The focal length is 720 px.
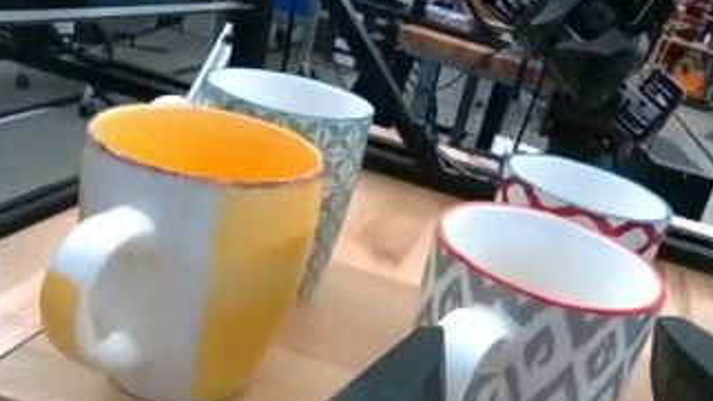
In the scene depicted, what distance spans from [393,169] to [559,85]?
204 mm

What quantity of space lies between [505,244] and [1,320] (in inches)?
10.86

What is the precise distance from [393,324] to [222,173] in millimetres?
130

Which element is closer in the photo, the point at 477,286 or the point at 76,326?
the point at 477,286

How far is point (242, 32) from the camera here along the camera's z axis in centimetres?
81.5

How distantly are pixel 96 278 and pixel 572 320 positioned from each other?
156mm

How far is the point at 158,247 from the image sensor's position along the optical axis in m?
0.27

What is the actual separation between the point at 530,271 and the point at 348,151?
0.12m

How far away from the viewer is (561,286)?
0.26 m

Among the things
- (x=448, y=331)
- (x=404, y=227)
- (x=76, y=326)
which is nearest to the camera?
(x=448, y=331)

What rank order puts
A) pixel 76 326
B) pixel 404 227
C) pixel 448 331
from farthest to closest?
pixel 404 227 → pixel 76 326 → pixel 448 331

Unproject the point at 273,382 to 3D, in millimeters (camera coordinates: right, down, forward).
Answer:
(-36, 80, 323)

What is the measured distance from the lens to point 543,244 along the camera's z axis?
0.27 metres

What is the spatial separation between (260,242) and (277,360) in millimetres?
89

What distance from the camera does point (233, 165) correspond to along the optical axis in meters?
0.31

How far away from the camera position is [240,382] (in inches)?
12.10

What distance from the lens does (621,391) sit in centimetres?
24.1

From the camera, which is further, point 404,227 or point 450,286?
point 404,227

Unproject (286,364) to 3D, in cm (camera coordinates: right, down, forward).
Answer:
(-3.1, 7.6, 33.7)

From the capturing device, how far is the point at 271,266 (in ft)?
0.92

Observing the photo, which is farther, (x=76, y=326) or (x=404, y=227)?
(x=404, y=227)

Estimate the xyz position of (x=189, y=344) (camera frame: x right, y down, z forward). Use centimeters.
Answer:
(-6.3, 5.6, 28.7)

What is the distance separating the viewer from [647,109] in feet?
1.81
